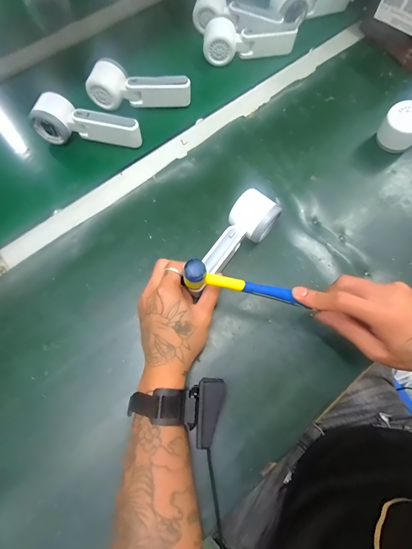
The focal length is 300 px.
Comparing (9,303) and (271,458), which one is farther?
(9,303)

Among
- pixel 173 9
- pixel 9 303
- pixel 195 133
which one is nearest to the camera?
pixel 9 303

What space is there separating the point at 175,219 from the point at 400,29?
0.503 meters

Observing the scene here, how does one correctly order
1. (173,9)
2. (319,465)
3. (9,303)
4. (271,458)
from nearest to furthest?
1. (271,458)
2. (9,303)
3. (319,465)
4. (173,9)

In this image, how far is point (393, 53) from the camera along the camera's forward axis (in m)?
0.529

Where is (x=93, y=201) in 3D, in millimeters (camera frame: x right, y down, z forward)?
(-169, -111, 447)

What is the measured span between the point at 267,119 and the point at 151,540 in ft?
1.834

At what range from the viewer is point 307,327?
0.391 metres

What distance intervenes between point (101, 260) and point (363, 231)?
37.7 cm

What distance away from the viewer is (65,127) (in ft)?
1.477

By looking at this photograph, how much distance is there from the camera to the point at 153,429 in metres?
0.294

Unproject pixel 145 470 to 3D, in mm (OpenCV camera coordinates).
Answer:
(-58, 187, 282)

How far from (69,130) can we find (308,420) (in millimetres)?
530

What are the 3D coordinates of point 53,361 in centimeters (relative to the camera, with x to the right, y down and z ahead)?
(-18.7, 10.7, 36.3)

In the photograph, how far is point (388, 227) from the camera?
437 mm

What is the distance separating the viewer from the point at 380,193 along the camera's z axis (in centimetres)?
45.3

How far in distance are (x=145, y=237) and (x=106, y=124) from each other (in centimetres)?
18.2

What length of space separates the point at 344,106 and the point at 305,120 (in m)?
0.080

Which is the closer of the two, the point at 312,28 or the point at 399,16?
the point at 399,16

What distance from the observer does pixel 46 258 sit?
39.9 centimetres

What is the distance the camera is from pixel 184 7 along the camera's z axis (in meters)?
0.675

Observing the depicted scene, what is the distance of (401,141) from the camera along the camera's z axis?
47.9cm

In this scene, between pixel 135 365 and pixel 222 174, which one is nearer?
pixel 135 365
